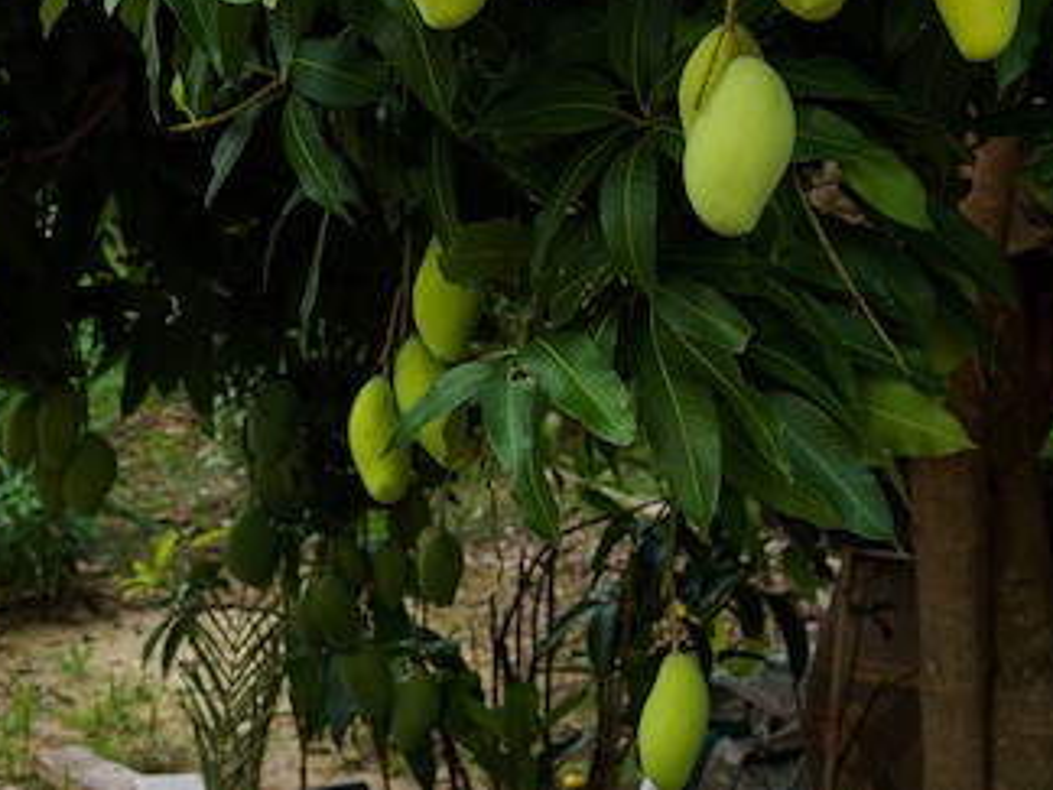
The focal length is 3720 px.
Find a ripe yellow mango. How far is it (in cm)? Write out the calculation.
Position in the image: (739, 147)
Edges: (716, 232), (762, 60)
Span in pixels = sqrt((762 - 716)^2 + (232 - 60)^2) = 178 px
True span: about 12.2 cm
Distance from the camera = focal length * true span / span in pixels = 3720 * 12.2 / 178 = 255.0 cm
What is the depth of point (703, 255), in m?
2.91
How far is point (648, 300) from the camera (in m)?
2.91
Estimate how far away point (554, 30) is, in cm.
302.1
